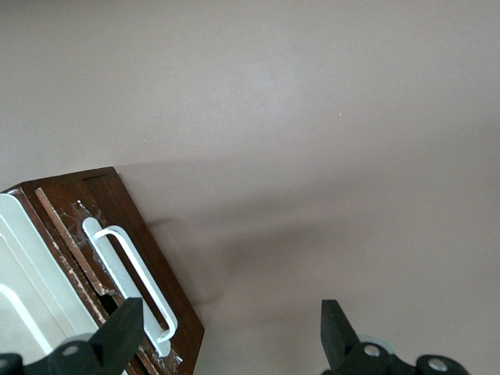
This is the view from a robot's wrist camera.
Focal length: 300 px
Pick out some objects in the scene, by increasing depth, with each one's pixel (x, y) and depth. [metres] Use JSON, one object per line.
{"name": "white plastic container", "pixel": [40, 308], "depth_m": 0.289}
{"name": "brown wooden box", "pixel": [58, 207], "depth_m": 0.341}
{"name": "white door handle", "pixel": [96, 234], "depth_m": 0.369}

